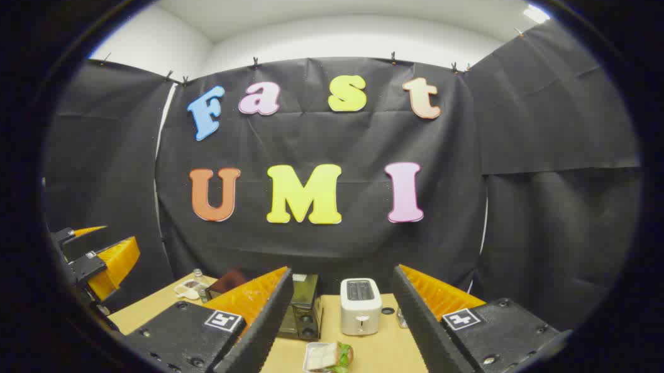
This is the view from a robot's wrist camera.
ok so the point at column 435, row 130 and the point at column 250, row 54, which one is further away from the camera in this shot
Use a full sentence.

In terms of distance to the camera, between the point at column 435, row 130 and the point at column 250, row 54 the larger belongs to the point at column 250, row 54.

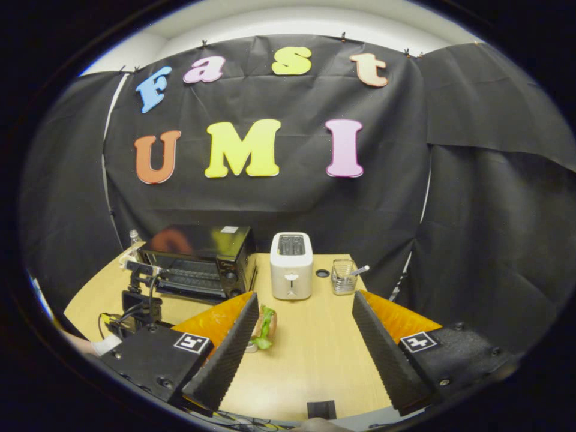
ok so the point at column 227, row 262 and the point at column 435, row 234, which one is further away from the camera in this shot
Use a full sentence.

In terms of distance to the camera, between the point at column 227, row 262 and the point at column 435, row 234 the larger belongs to the point at column 435, row 234.

